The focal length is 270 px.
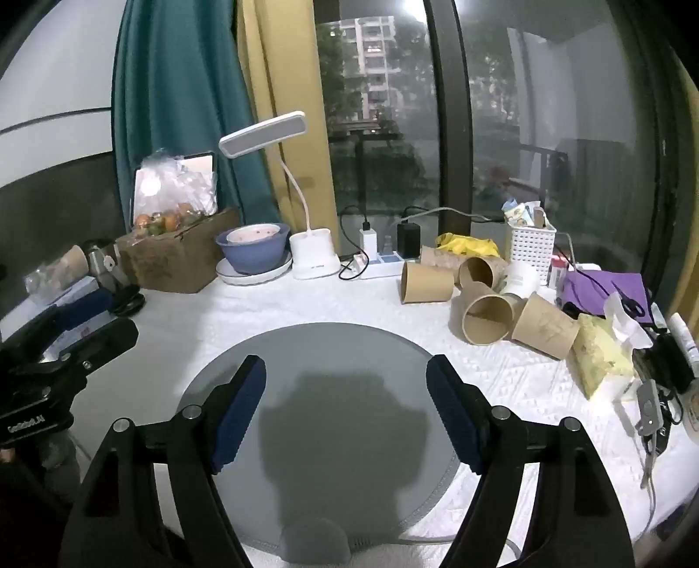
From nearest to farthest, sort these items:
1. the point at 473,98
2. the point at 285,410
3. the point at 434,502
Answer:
the point at 434,502 → the point at 285,410 → the point at 473,98

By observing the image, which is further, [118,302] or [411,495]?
[118,302]

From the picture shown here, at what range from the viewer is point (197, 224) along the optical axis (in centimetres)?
49.3

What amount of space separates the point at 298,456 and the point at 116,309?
47.2 cm

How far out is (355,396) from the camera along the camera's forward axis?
271 millimetres

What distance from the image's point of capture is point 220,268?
21.65 inches

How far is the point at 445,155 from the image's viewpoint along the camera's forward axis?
52.9 centimetres

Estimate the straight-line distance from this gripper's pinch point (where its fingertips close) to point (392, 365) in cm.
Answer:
19.6

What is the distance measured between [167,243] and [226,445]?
20.29 inches

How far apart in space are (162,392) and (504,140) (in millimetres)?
827

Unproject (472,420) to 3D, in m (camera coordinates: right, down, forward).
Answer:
(0.038, 0.041, 0.068)

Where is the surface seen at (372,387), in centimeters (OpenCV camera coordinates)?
(2.8, 11.2, 27.9)

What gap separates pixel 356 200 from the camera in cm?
66.6

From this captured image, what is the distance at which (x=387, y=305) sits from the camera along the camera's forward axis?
439 mm

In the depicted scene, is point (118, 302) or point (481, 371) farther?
point (118, 302)

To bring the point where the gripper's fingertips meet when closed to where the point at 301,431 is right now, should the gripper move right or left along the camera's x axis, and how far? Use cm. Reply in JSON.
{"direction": "left", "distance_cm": 4.6}

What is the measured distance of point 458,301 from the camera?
425 millimetres

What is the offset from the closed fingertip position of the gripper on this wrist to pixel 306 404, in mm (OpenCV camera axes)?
(-44, 89, 134)

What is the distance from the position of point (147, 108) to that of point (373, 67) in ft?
2.099

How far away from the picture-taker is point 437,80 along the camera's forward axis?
18.42 inches

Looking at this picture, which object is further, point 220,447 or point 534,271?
point 534,271

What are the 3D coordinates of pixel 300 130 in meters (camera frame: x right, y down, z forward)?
(-0.073, -0.243, 0.367)

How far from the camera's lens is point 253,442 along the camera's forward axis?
21.8 cm

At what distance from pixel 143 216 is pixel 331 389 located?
52.0 centimetres

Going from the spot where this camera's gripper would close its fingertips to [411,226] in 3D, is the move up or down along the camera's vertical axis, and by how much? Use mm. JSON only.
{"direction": "up", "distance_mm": 153}

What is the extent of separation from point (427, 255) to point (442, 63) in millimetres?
444

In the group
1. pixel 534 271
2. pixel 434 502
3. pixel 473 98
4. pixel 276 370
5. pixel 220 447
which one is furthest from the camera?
pixel 473 98
